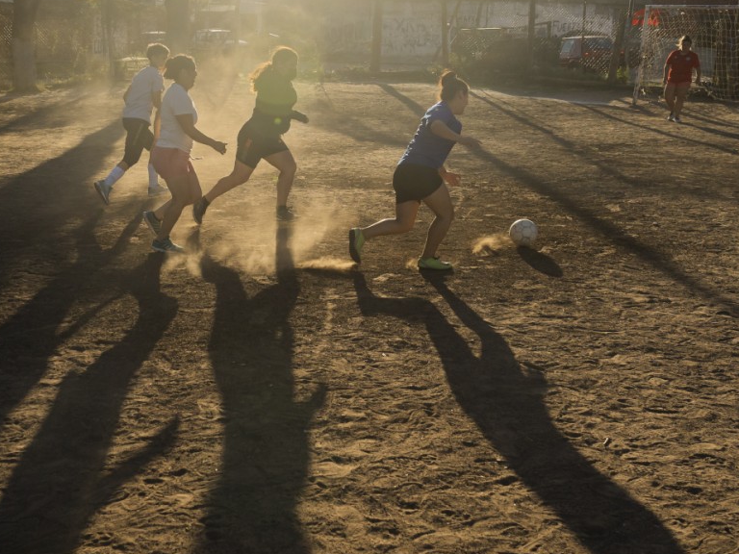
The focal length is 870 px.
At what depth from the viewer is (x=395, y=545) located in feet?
11.0

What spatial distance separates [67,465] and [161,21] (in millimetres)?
54211

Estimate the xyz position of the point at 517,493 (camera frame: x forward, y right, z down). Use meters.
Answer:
(3.77, 0.62, 0.92)

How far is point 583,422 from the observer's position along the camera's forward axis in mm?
4501

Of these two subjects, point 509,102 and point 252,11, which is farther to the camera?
point 252,11

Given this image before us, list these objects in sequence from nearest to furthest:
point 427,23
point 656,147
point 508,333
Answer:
point 508,333, point 656,147, point 427,23

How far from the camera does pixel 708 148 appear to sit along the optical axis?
598 inches

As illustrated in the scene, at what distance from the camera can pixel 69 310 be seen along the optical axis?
5.99 m

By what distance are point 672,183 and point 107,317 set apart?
8374 millimetres

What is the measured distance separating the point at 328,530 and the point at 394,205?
6.76m

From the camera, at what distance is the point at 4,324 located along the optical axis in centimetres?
564

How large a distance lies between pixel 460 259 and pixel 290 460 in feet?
13.6

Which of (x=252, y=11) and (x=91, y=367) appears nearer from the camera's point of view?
(x=91, y=367)

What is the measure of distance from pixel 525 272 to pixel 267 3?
49.5 meters

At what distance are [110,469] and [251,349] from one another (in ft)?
5.51

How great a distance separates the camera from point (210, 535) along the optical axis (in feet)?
11.0

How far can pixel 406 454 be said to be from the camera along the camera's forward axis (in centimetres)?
407

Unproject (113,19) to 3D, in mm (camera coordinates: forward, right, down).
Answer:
(40517, -12291, -12350)

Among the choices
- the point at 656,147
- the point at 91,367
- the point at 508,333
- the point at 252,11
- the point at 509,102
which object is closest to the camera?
the point at 91,367

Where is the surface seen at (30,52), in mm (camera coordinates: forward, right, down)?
(24547, -9913, -6572)

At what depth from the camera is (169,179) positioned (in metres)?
7.45

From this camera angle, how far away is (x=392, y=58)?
46.1 metres

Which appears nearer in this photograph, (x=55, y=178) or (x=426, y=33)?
(x=55, y=178)
